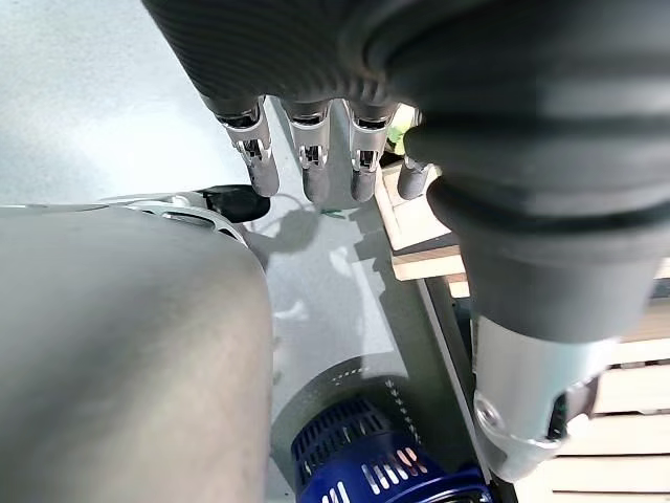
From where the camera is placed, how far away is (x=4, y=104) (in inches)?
20.82

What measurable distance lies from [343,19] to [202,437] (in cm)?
12.2

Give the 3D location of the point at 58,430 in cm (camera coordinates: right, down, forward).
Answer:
(-7.0, 3.9, 8.0)

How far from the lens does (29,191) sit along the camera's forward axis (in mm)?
562

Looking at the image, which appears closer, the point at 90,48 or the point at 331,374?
the point at 90,48

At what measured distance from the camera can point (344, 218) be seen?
2.303 feet

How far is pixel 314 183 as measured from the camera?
185mm

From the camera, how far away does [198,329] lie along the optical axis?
0.14 m

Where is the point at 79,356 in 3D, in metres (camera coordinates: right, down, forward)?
(-0.078, 0.025, 0.098)

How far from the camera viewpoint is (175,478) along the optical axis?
0.10 metres

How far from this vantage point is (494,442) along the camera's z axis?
88mm

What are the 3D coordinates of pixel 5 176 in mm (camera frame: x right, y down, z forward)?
(-569, -161, 549)

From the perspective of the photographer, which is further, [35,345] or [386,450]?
[386,450]

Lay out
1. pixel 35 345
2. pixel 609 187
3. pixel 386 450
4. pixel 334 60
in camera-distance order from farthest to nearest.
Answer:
pixel 386 450
pixel 35 345
pixel 334 60
pixel 609 187

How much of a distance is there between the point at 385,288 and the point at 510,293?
701 millimetres

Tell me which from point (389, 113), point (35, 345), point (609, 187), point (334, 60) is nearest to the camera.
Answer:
point (609, 187)

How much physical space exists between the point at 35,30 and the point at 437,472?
36.49 inches

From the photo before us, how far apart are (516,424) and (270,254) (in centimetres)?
63.3

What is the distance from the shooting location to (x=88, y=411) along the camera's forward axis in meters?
0.09

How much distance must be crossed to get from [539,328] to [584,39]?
0.153ft

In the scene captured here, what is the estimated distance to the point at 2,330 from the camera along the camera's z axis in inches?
3.70

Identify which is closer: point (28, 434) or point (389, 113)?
point (28, 434)

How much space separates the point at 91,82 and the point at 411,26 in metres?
0.72
